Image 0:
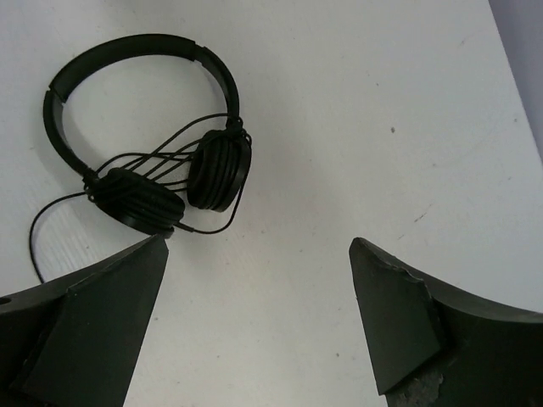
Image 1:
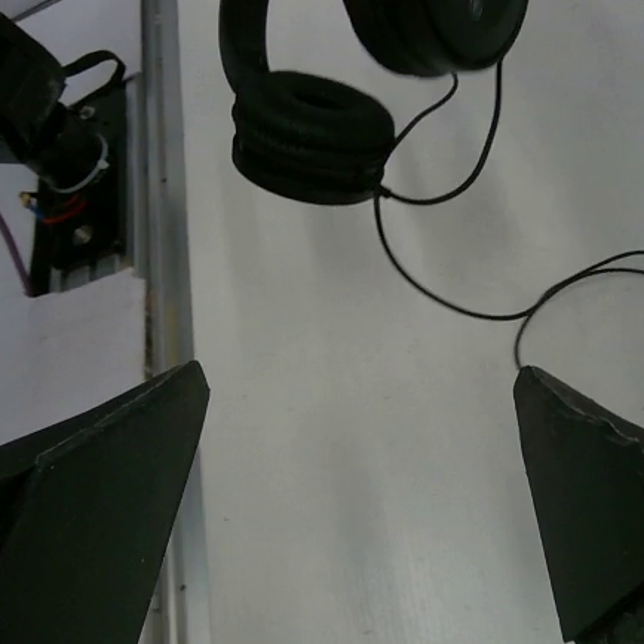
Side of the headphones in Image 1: right.
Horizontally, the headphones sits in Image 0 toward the left.
